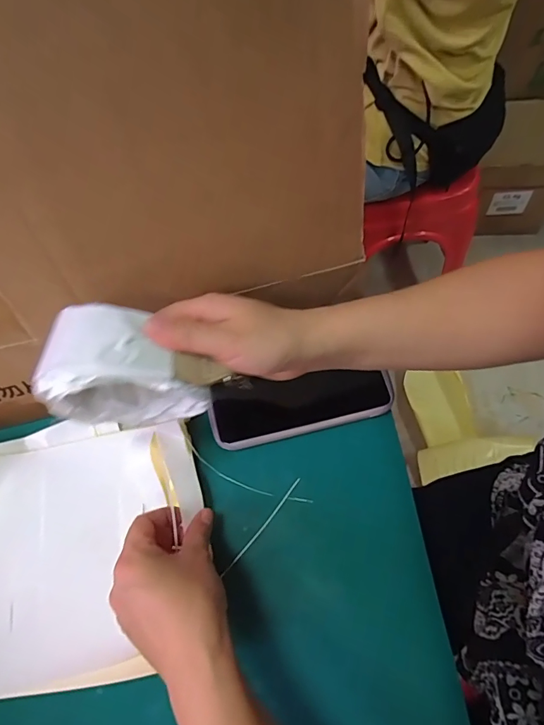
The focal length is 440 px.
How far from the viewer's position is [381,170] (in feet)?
2.479

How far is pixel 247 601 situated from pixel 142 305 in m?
0.248

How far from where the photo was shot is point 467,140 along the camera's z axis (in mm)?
723

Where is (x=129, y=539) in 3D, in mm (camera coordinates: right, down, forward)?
(-98, 123, 302)

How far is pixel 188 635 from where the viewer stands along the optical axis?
10.27 inches

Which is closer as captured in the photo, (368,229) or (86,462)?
(86,462)

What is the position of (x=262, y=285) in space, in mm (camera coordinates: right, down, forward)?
(-8, -63, 353)

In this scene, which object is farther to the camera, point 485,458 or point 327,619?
point 485,458

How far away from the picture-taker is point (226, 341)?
274 millimetres

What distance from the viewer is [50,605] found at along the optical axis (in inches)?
13.98

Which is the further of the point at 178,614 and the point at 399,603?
the point at 399,603

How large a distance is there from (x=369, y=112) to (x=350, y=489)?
623 millimetres

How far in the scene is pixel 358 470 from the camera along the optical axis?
1.264 ft

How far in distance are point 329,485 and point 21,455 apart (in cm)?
28.5

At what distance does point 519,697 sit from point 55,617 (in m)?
0.378

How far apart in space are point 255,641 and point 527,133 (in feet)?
4.268

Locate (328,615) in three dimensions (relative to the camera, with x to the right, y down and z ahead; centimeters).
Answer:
(4.5, 19.9, 34.4)

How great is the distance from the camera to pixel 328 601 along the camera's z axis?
0.349 metres

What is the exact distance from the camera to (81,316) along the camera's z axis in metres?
0.272

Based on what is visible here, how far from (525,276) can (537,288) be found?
12 mm

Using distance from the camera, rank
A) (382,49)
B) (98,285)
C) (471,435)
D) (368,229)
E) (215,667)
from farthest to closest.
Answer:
(471,435) → (368,229) → (382,49) → (98,285) → (215,667)

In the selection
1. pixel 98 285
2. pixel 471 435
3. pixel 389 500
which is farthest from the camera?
pixel 471 435

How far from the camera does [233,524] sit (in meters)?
0.373
